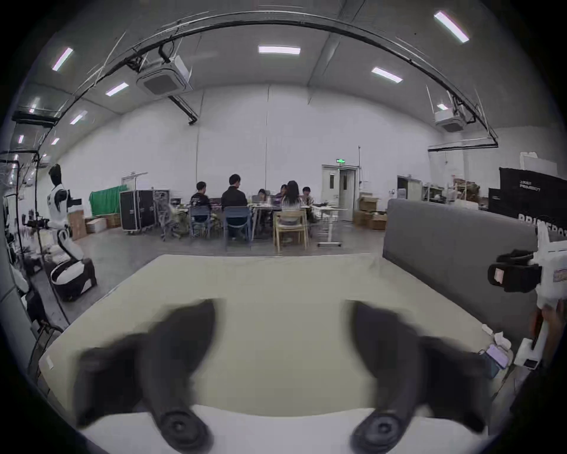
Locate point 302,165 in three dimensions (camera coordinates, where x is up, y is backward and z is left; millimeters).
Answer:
(2236, -5757, -683)

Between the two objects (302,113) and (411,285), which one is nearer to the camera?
(411,285)

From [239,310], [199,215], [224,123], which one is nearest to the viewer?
[239,310]

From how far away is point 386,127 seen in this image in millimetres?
5645

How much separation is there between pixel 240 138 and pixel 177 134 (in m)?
2.622

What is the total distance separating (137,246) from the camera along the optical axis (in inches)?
110.93

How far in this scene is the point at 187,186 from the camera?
5495 mm

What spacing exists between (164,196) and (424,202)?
165.96 inches

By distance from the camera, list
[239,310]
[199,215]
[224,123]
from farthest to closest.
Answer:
1. [224,123]
2. [199,215]
3. [239,310]

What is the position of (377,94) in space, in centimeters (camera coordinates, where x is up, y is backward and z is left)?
(548.9, -472.4, -384.6)

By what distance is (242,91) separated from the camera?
4.927 meters

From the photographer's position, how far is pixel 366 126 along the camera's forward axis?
18.349ft

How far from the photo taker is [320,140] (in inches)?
220.92

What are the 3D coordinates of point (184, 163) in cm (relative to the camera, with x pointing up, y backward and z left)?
(241.0, -531.2, 370.8)

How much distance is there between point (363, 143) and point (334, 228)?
3.818m

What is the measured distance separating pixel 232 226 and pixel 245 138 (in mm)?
4042

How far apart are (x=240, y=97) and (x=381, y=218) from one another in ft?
21.930

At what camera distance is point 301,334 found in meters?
0.555

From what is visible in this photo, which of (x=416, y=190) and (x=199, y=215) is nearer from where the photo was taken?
(x=199, y=215)

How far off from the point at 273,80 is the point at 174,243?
21.151ft

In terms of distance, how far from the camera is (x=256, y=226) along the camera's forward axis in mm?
4339

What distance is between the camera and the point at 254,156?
18.153ft

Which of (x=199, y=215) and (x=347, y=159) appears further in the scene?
(x=347, y=159)
